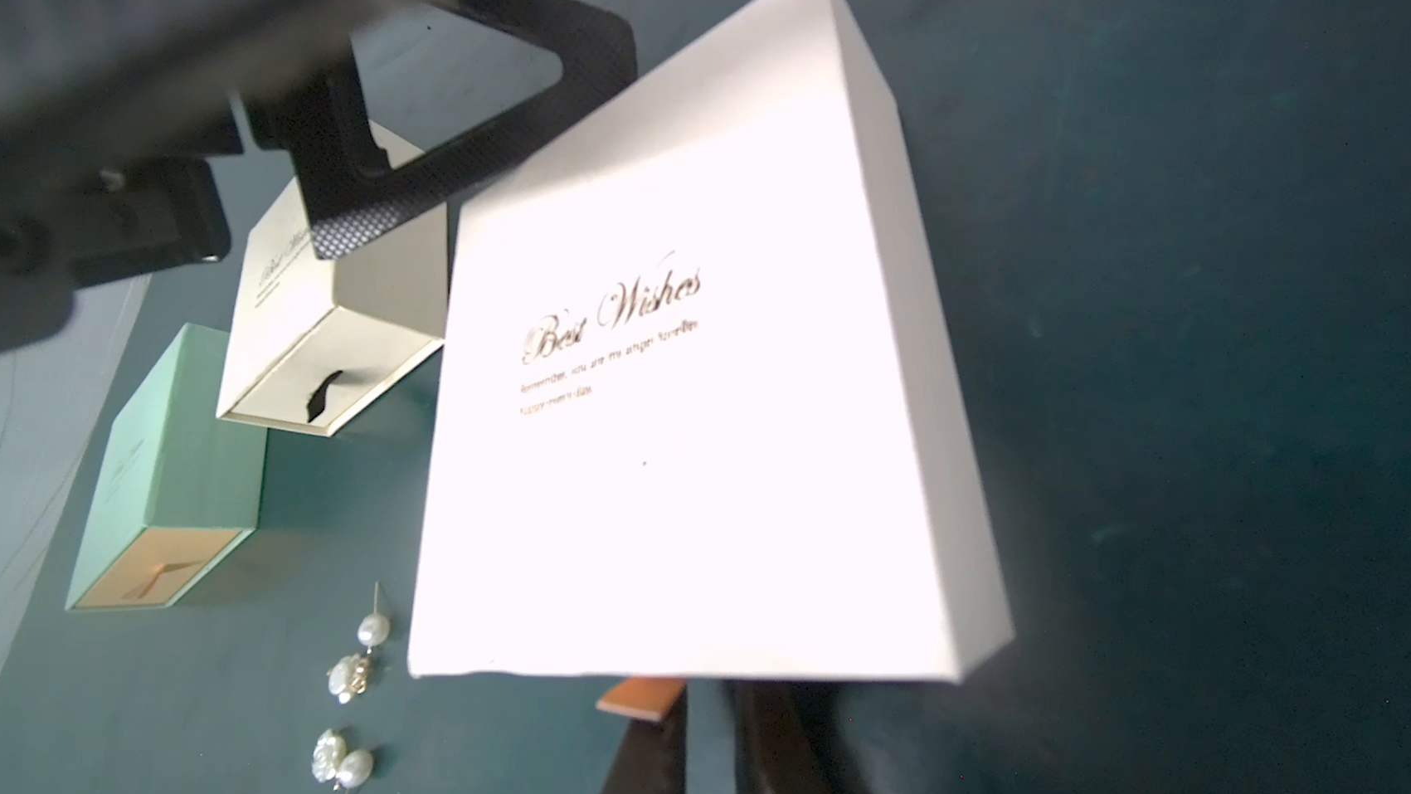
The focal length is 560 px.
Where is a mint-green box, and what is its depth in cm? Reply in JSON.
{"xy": [174, 508], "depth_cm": 22.6}
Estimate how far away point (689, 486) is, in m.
0.08
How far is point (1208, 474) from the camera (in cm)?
7.5
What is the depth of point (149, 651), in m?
0.28
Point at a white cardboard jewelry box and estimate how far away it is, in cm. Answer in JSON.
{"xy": [705, 501], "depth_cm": 7.6}
